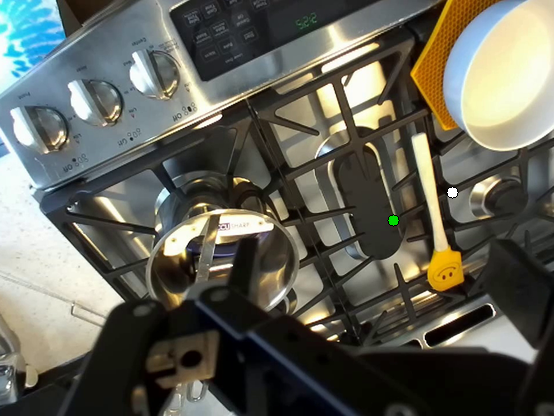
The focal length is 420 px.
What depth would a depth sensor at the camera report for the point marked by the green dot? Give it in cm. 64.9 centimeters
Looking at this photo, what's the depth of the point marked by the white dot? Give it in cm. 62.5 centimeters
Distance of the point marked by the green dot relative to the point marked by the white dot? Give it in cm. 9.6 centimeters
